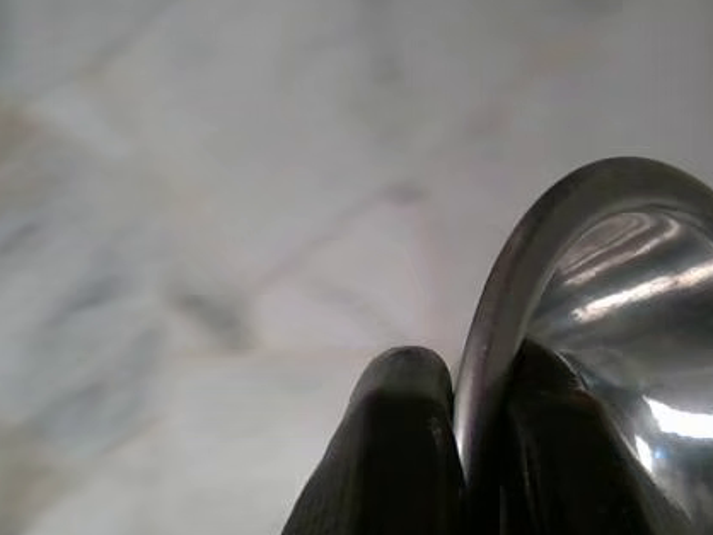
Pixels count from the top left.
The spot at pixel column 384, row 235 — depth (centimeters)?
77.2 cm
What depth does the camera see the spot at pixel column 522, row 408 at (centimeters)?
7.1 cm
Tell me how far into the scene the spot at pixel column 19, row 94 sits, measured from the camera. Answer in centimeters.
87.3 cm
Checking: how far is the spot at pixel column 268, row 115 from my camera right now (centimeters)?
81.0 cm
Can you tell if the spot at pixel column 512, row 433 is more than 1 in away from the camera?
Yes
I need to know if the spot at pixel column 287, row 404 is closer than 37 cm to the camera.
No
